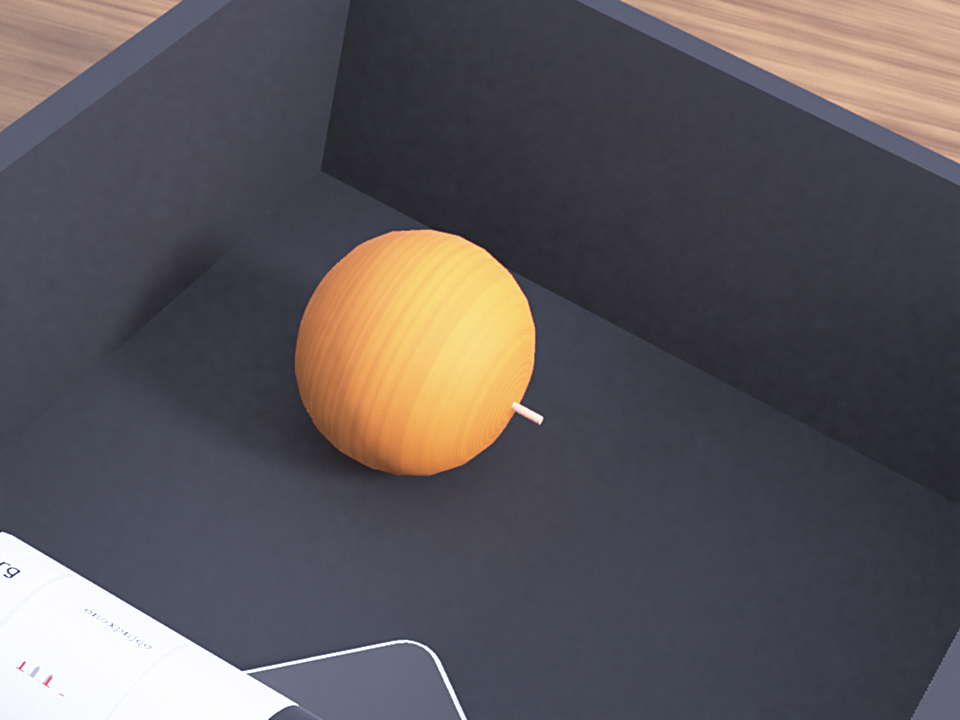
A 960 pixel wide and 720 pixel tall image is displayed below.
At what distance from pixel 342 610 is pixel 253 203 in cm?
17.1

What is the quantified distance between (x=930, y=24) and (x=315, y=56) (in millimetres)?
334

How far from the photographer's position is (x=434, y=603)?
0.656 m

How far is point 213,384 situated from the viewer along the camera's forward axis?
27.77 inches

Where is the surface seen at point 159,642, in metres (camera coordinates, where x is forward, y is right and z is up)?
(0.539, -0.080, -0.071)

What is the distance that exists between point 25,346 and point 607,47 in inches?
8.24

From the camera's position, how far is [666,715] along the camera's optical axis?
0.642m

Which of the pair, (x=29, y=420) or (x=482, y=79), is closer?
(x=29, y=420)

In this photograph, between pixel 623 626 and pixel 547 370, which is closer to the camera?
pixel 623 626

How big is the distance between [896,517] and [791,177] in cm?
12.2

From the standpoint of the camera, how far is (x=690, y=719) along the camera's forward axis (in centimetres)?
64.3

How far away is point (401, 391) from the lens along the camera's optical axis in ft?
2.102

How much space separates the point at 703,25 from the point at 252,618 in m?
0.388

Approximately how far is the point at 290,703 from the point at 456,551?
14.2 cm

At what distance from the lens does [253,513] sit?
0.669 metres

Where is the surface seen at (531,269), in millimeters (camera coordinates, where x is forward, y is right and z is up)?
(769, 18, 32)

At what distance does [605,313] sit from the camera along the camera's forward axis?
2.502 feet

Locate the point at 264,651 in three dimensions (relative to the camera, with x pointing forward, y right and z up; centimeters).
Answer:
(63.1, -6.3, -8.5)

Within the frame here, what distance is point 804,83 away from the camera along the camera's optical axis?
89.8 cm

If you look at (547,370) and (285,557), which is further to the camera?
(547,370)

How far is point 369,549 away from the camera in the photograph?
2.189 ft
